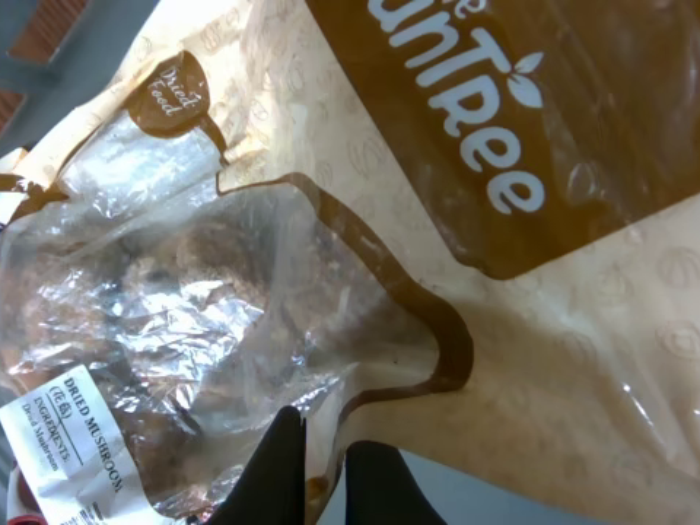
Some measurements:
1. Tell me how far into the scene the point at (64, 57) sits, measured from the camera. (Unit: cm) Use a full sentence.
The point at (64, 57) has a depth from the camera of 12.3 cm.
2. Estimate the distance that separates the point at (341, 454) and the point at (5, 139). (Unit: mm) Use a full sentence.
The point at (5, 139) lies at a distance from the point at (341, 454) of about 133 mm.
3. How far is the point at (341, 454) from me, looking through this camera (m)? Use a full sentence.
The point at (341, 454) is at a depth of 0.076 m.
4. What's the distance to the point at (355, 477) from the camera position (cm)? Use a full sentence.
The point at (355, 477) appears at a camera distance of 6.7 cm.
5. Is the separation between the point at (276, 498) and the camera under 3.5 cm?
No
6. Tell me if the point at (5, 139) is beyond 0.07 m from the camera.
Yes
